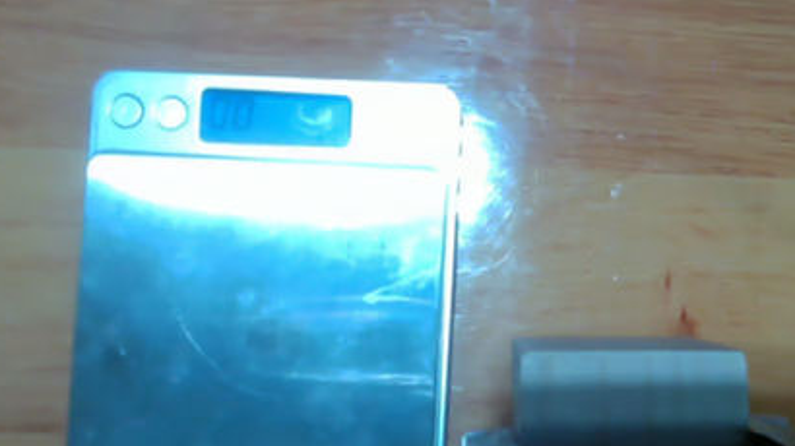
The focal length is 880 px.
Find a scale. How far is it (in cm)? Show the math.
Position in the image: (264, 334)
Edge pixels: (78, 291), (449, 309)
Size in pixels = sqrt((449 - 78)**2 + (309 - 291)**2) = 371 px
Real size ~ 10.4 cm
Depth = focal length * real size / size in pixels = 880 * 10.4 / 371 = 24.7 cm
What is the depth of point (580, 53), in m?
0.263
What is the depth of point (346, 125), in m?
0.251
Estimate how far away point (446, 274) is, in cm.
24.8
